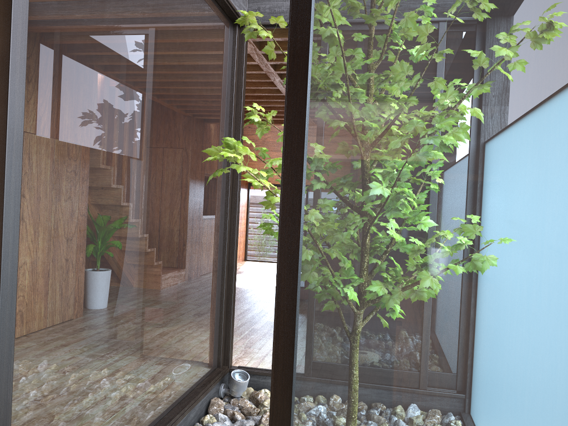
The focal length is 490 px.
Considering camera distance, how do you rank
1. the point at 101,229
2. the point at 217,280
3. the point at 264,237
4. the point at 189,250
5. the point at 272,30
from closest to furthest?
the point at 101,229 → the point at 189,250 → the point at 217,280 → the point at 272,30 → the point at 264,237

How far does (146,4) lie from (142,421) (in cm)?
182

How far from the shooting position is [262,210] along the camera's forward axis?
9.76m

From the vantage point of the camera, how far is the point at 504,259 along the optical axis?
3.33 feet

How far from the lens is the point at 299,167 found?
107 centimetres

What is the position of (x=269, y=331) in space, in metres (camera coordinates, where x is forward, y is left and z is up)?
(4.31, 0.19, -1.01)

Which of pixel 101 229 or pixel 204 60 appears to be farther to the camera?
pixel 204 60

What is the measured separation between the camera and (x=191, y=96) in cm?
259

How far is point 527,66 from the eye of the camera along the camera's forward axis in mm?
1004

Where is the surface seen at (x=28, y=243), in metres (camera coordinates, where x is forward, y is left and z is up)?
(1.45, 0.78, -0.08)

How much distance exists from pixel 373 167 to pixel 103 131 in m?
1.15

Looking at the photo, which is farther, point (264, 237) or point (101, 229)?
point (264, 237)

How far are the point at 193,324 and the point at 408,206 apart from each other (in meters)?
2.01

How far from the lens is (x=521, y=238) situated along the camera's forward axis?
101 centimetres

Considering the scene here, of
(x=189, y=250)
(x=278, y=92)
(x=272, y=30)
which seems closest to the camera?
(x=189, y=250)

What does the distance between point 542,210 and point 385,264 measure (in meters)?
0.34

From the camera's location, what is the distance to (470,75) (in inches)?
40.4

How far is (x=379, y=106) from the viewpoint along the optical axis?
41.7 inches

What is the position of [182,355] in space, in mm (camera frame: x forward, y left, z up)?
(2649, 589, -754)

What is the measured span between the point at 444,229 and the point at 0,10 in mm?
1217

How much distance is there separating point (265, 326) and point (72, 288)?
9.64ft

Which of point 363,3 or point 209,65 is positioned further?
point 209,65

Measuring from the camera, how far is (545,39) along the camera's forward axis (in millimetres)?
998
